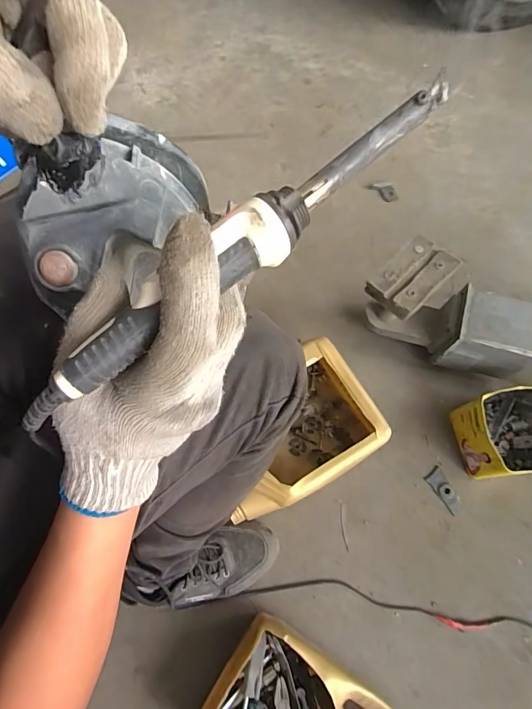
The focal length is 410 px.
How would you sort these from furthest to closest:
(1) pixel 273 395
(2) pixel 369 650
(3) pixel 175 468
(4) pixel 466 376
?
1. (4) pixel 466 376
2. (2) pixel 369 650
3. (1) pixel 273 395
4. (3) pixel 175 468

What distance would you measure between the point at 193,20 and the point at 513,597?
1.410 meters

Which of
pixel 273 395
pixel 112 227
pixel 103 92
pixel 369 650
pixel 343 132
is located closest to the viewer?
pixel 103 92

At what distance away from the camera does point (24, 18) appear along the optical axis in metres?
0.184

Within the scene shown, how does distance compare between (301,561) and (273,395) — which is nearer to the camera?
(273,395)

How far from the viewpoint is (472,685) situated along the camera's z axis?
0.607 metres

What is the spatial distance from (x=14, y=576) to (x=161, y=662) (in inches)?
17.99

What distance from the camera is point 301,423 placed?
73.4cm

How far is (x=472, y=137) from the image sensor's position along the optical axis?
102.1 cm

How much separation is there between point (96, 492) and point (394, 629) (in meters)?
0.622

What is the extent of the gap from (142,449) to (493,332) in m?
0.663

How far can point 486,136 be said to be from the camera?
102.4 centimetres

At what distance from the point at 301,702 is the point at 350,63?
128.6 centimetres

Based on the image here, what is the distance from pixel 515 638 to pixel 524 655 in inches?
0.98

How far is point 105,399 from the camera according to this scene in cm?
19.1

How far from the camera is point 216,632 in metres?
0.599

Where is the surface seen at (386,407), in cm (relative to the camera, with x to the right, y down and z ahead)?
(21.7, 11.0, 77.4)

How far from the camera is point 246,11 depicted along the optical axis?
1.133 m

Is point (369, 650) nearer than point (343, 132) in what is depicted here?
Yes

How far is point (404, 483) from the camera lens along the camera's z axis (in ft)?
2.361

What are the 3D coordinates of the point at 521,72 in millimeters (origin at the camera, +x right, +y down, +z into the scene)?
(565, -614, 1094)

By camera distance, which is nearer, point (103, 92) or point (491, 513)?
point (103, 92)

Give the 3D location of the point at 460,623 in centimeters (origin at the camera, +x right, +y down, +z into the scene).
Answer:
(30.8, 43.8, 63.5)
